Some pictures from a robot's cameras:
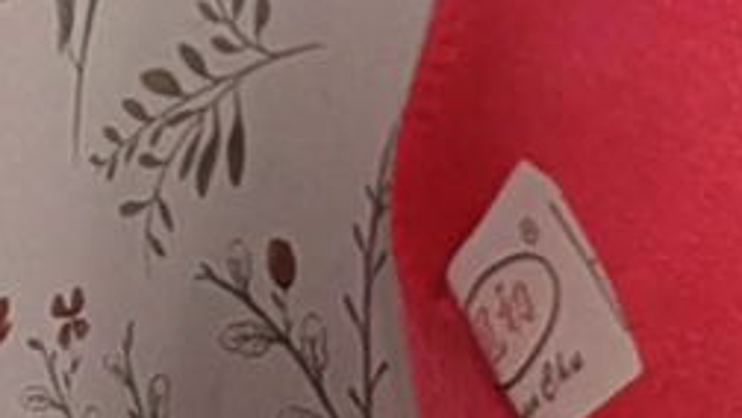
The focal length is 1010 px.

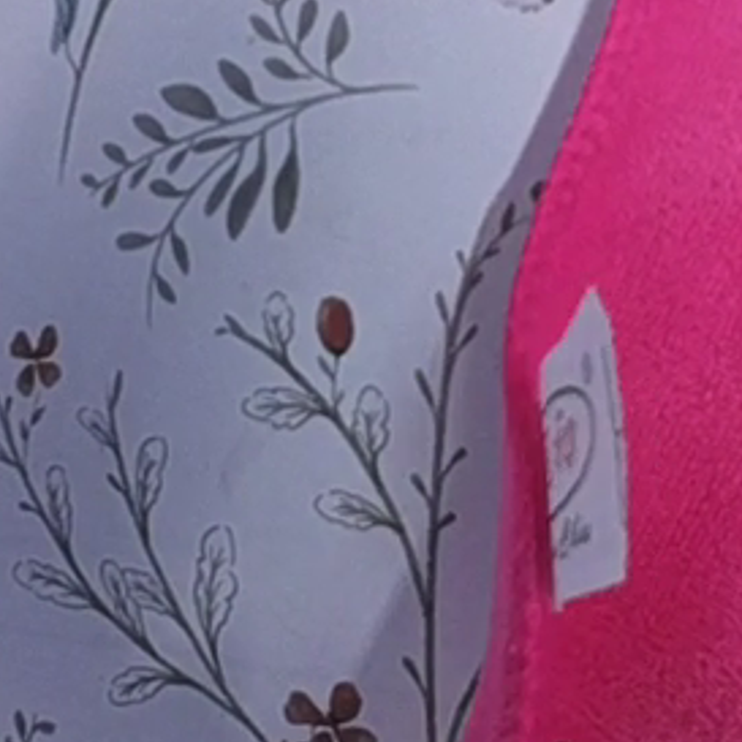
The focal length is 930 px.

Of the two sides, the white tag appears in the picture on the right.
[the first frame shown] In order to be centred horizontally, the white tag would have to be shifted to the left.
